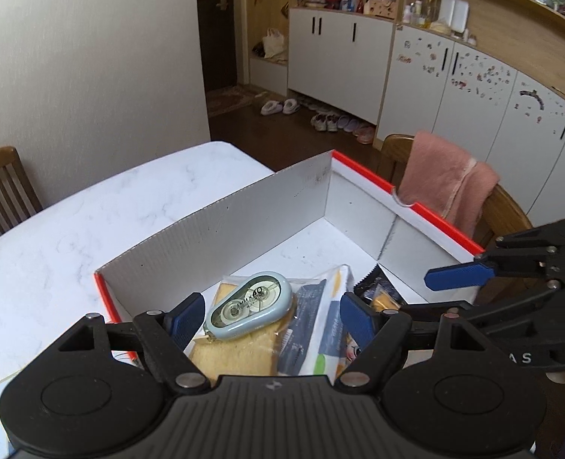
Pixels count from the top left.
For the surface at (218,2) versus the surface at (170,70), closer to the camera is the surface at (170,70).
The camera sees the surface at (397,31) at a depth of 134.7 centimetres.
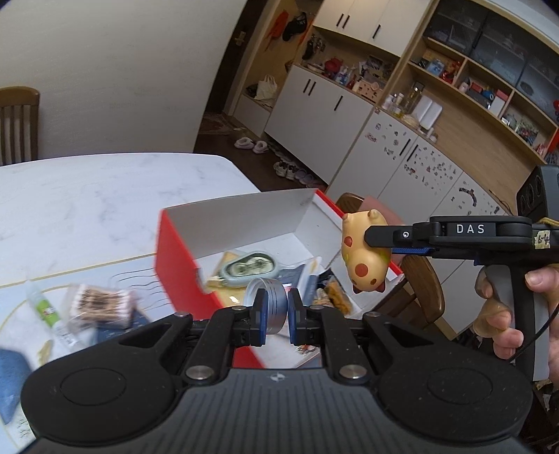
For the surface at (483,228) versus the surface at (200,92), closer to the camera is the surface at (483,228).
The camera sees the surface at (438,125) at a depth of 167.7 centimetres.
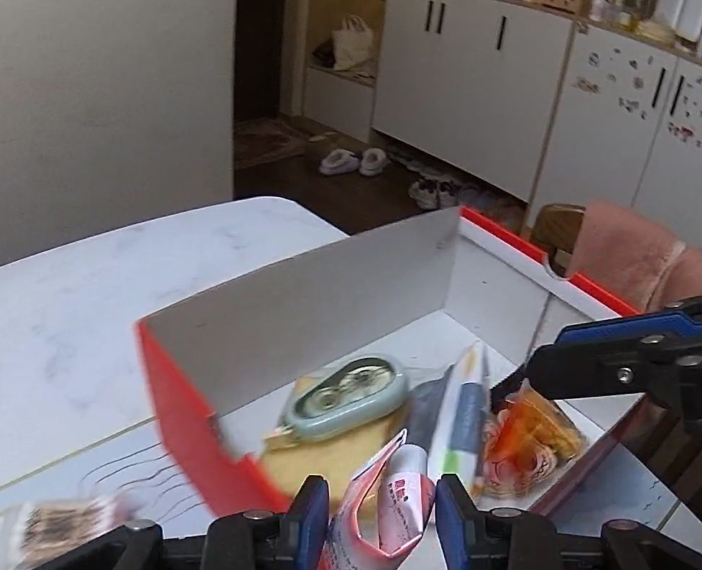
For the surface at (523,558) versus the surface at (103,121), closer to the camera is the surface at (523,558).
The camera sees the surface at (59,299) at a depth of 47.3 centimetres.
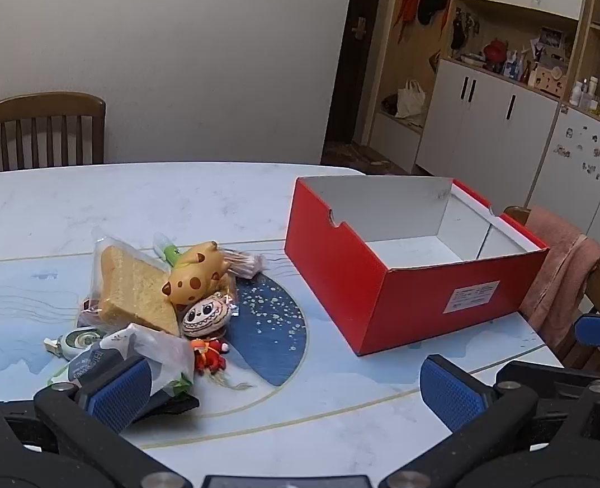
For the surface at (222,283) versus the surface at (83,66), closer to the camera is the surface at (222,283).
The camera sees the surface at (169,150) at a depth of 143.1 centimetres.
